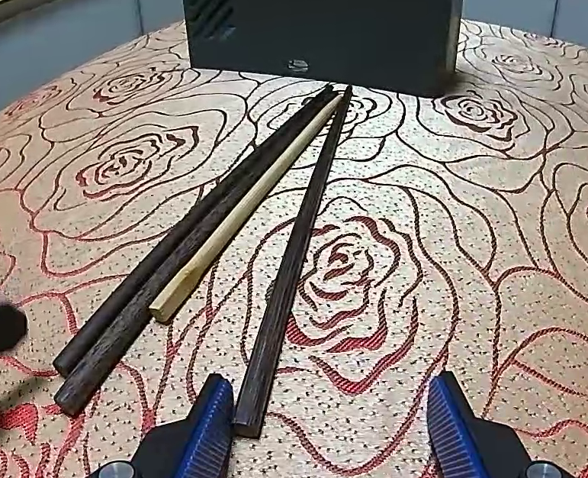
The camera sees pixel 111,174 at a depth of 9.3 inches.
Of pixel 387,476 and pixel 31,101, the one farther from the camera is pixel 31,101.
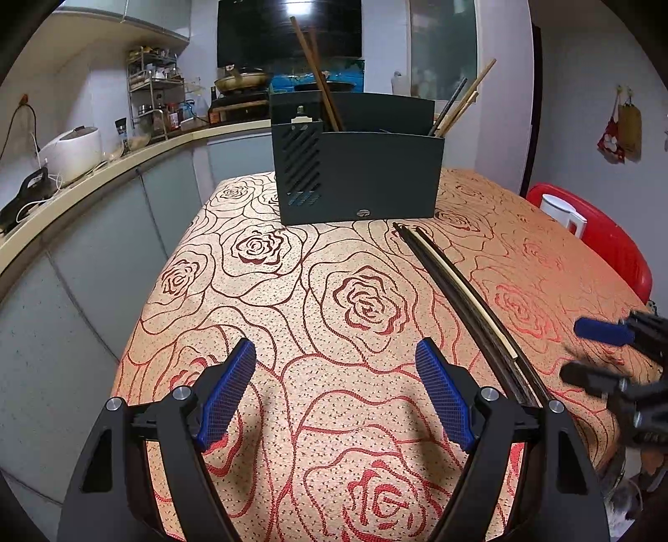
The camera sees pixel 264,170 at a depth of 42.4 inches.
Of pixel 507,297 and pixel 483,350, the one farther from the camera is pixel 507,297.
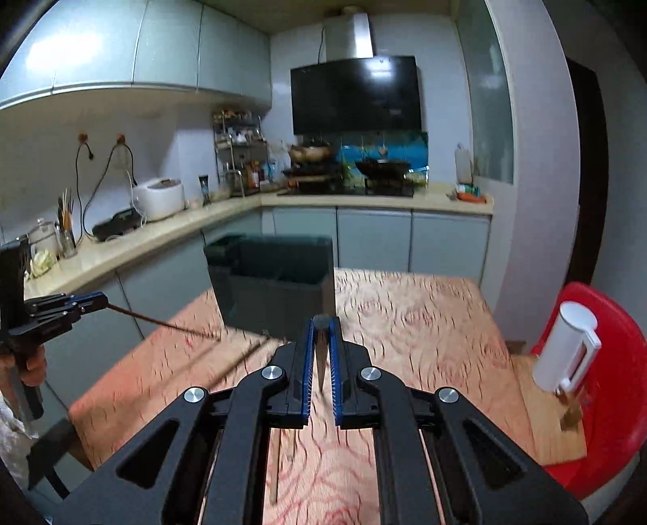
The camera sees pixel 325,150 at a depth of 52.3 inches.
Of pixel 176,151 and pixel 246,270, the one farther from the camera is pixel 176,151.
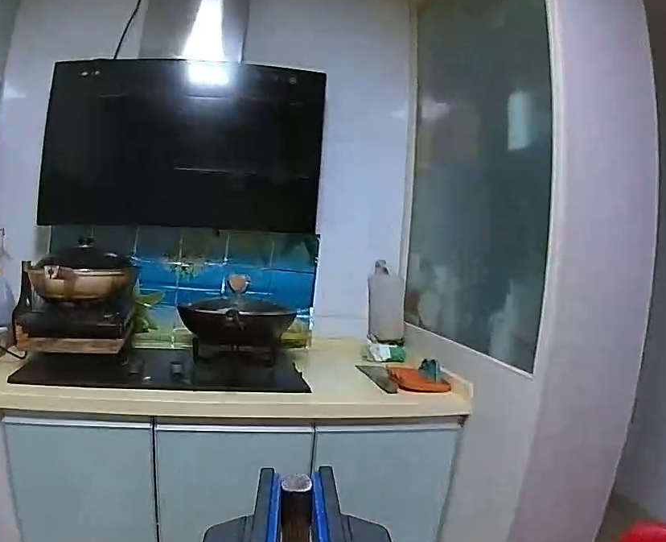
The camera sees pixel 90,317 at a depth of 43.9 inches.
